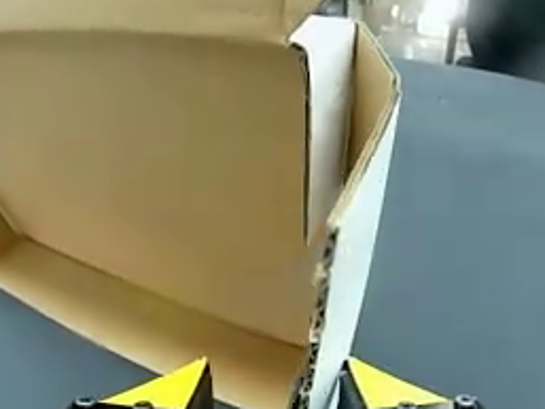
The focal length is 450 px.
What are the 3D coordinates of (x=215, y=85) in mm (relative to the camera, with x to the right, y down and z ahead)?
(-17, -35, 126)

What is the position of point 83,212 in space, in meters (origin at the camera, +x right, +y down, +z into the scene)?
(-0.087, 0.004, 0.195)

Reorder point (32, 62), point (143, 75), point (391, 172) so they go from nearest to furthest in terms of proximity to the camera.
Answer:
point (143, 75)
point (32, 62)
point (391, 172)

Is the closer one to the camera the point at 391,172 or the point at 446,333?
the point at 446,333

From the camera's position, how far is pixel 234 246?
163mm

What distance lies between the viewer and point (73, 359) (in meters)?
0.177

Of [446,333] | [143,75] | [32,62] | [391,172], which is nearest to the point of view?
[143,75]

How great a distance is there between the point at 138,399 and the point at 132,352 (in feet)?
0.331

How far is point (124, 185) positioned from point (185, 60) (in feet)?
0.216

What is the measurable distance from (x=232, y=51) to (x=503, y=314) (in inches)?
6.81

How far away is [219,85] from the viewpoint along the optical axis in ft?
0.412

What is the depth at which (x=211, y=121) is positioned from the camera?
0.441 ft

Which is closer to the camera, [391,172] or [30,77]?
[30,77]

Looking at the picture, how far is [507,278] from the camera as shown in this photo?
0.693 ft

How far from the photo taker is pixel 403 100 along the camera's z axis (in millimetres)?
405

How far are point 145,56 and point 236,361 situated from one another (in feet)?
0.406

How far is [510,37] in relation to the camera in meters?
1.544

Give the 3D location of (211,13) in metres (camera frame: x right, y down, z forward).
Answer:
(-0.011, -0.035, 0.076)

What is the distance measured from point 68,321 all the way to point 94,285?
0.025 meters

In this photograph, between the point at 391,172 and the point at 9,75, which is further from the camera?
the point at 391,172

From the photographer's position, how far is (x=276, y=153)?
5.17 inches

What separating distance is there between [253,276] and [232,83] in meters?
0.076

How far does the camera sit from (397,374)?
0.170 m
